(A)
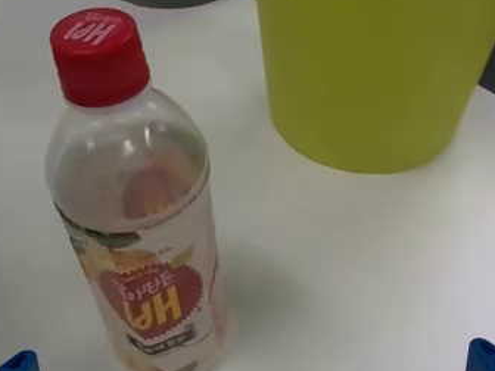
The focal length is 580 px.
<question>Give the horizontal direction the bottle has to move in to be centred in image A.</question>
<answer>Right.</answer>
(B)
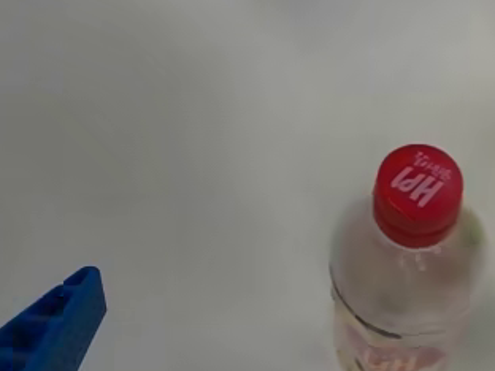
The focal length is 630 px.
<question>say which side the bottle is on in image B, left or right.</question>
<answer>Right.</answer>
